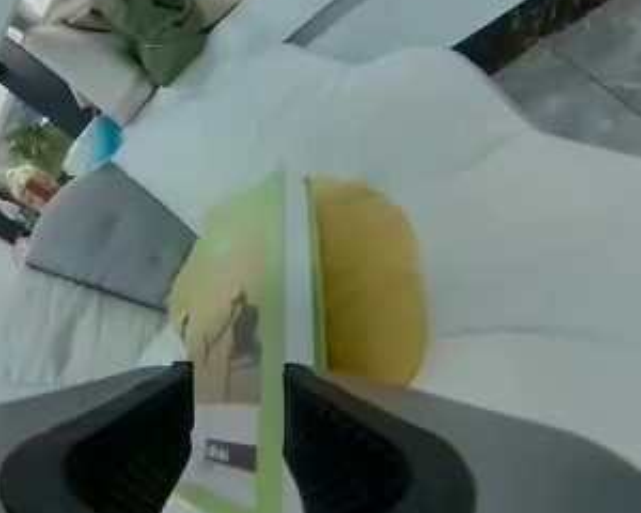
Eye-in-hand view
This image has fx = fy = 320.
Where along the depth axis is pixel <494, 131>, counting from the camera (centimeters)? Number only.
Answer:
25.8
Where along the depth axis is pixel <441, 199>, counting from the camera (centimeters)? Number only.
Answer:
26.1
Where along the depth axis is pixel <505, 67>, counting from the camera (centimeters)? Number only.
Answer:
54.5
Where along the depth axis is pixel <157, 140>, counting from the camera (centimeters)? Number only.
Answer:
46.9
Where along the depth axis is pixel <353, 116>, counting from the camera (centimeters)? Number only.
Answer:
33.0
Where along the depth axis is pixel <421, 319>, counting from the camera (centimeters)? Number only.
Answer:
22.8
